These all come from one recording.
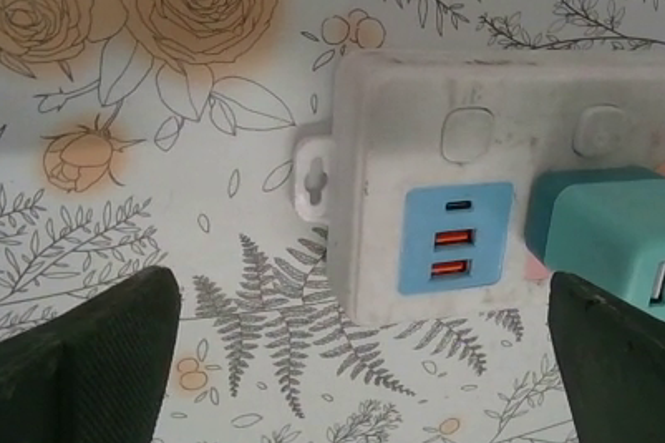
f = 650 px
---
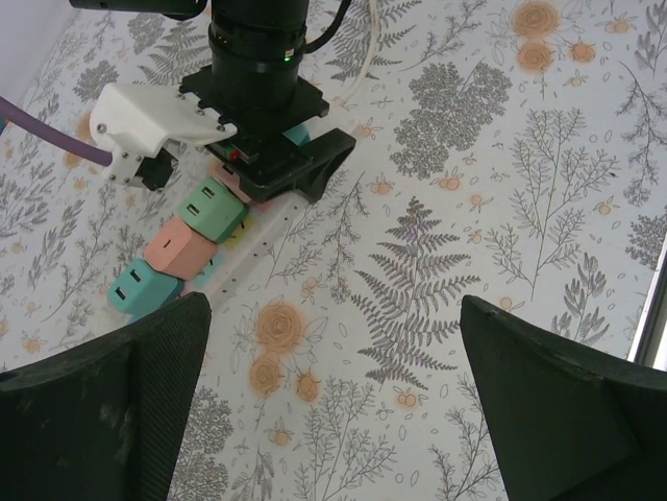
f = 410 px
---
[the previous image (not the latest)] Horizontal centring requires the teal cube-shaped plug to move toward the left.
